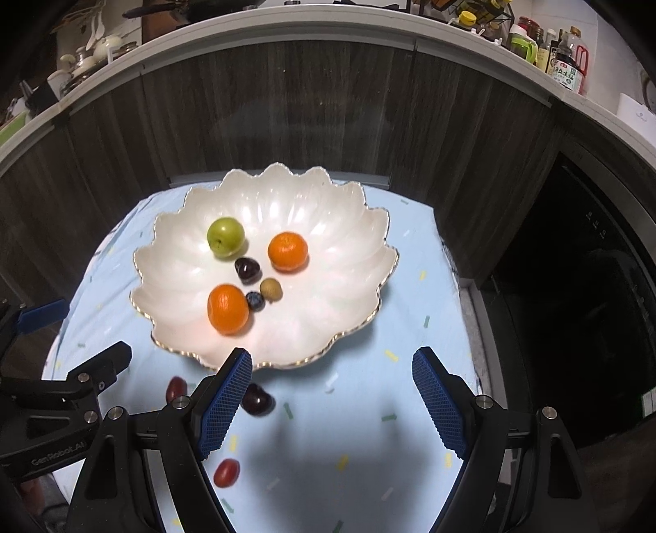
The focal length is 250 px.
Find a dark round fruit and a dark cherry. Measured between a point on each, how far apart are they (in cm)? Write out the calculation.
Dark round fruit: at (247, 267), depth ≈ 26.7 cm
Dark cherry: at (258, 402), depth ≈ 19.0 cm
Offset in the image plane ≈ 12.1 cm
Depth offset = 26.7 - 19.0 = 7.7 cm
Total distance = √(offset in the image plane² + depth offset²) = √(12.1² + 7.7²) = 14.3 cm
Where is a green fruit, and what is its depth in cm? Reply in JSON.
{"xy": [226, 238], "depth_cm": 27.5}
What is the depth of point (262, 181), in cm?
32.9
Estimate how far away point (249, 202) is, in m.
0.331
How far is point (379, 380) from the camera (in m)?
0.223
